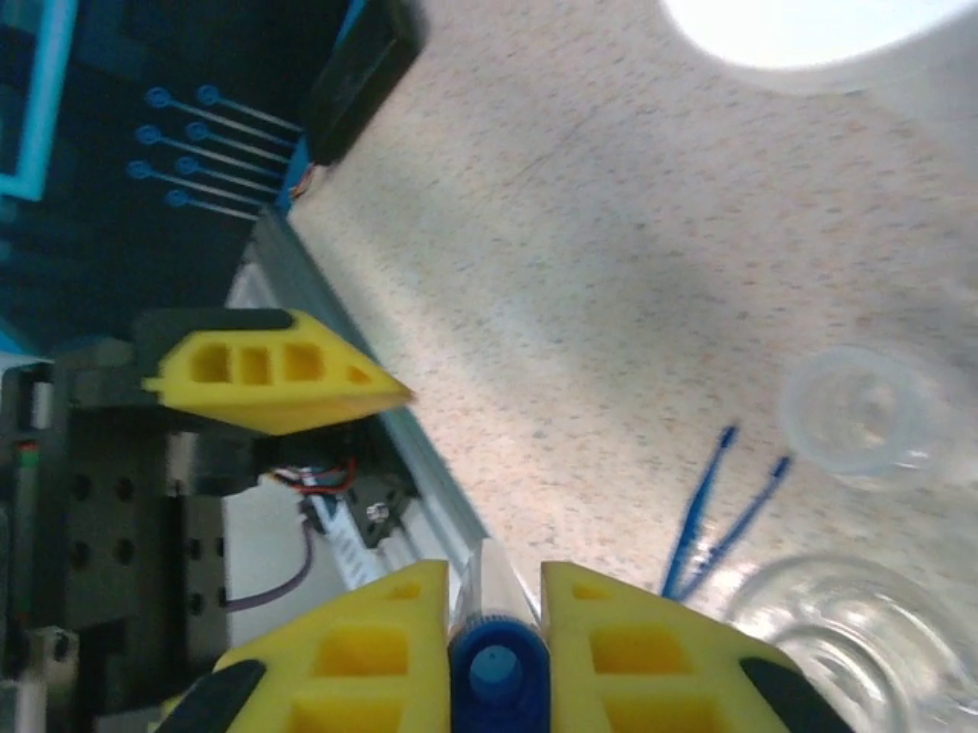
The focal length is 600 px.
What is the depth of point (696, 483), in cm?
26.8
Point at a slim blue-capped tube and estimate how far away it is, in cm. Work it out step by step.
Location: (497, 649)
Edge pixels: (451, 636), (540, 636)
Apparent size = 540 − 451 = 89 px
True size ≈ 1.1 cm
Depth = focal length × true size ÷ apparent size = 600 × 1.1 ÷ 89 = 7.4 cm
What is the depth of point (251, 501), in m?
0.577
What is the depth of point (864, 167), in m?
0.229
